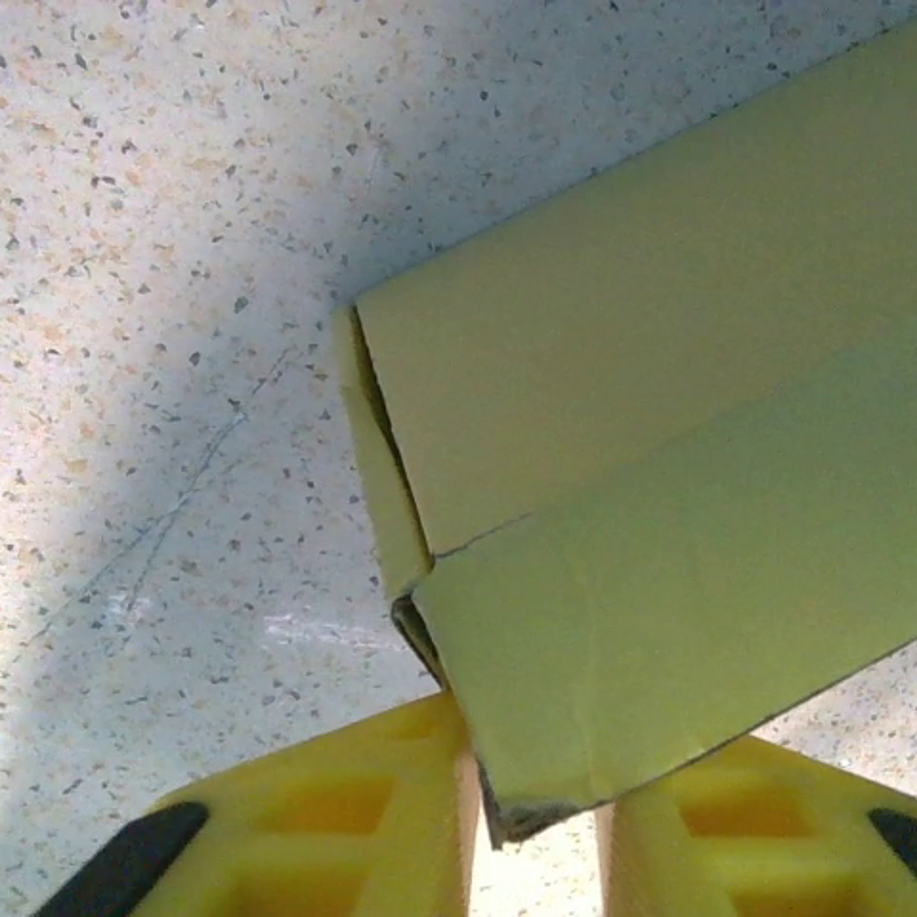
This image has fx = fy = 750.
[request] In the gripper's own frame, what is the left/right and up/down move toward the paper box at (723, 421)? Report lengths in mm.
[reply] Right by 21 mm, up by 39 mm.
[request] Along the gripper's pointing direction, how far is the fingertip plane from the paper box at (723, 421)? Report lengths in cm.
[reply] 0.9 cm.
